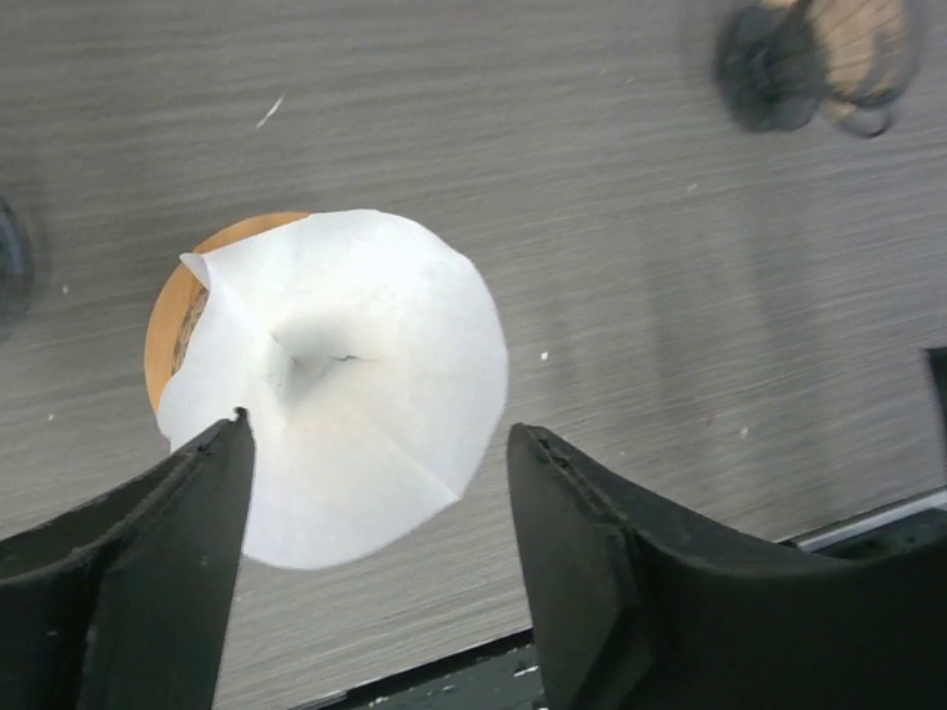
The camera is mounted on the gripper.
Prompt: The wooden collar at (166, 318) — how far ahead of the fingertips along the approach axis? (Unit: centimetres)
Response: 8.9 centimeters

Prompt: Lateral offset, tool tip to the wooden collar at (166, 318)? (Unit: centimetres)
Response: left by 8.6 centimeters

